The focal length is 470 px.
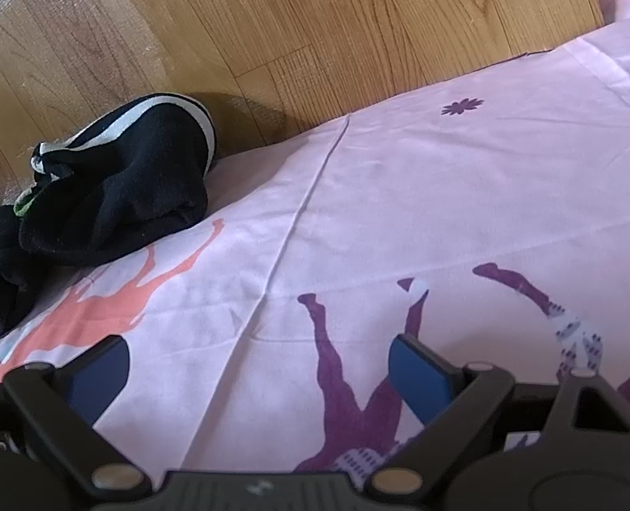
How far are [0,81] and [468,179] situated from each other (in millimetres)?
539

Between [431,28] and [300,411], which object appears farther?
[431,28]

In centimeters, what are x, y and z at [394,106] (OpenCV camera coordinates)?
(6.9, -12.4, 38.1)

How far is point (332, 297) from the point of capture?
210 mm

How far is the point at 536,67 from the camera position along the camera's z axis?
317 mm

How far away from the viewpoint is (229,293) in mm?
250

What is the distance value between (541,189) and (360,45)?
25.0cm

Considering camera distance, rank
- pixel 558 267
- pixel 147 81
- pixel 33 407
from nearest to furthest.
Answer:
pixel 33 407 < pixel 558 267 < pixel 147 81

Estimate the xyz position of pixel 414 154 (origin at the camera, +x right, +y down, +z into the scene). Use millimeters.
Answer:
(63, -63, 288)

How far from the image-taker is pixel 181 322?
0.812 feet

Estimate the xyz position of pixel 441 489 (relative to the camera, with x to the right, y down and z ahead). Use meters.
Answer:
(0.020, 0.035, 0.064)

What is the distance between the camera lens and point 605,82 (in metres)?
0.24

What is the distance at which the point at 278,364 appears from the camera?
0.625ft

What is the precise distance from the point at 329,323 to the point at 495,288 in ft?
0.23

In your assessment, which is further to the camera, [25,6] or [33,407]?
[25,6]

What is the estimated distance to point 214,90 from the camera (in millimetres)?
442

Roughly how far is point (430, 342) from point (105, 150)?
1.145ft

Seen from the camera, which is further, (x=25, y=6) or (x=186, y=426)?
(x=25, y=6)

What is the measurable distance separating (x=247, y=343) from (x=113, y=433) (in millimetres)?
77

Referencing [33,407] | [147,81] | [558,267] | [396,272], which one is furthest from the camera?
[147,81]

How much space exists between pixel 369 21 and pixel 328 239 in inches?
9.12

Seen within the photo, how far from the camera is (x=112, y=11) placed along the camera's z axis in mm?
400

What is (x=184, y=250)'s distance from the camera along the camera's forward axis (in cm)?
32.3
